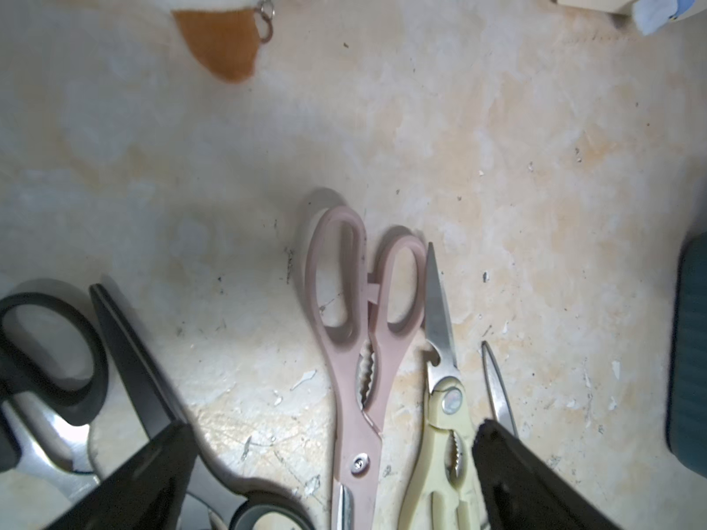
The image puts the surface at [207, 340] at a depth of 0.130 metres.
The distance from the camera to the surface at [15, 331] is 0.103 metres.
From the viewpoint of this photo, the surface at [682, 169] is 0.294 metres away.
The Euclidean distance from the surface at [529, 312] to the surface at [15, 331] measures 0.273 metres.
